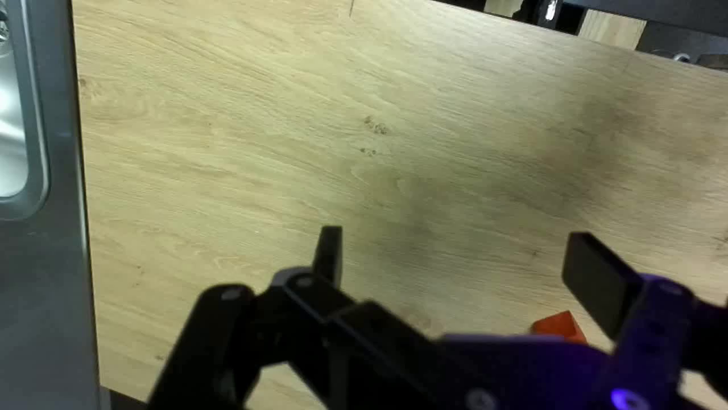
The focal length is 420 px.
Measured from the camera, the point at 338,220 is 456 mm away.
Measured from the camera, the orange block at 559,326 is 433 mm away.
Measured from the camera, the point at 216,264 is 519 mm away.
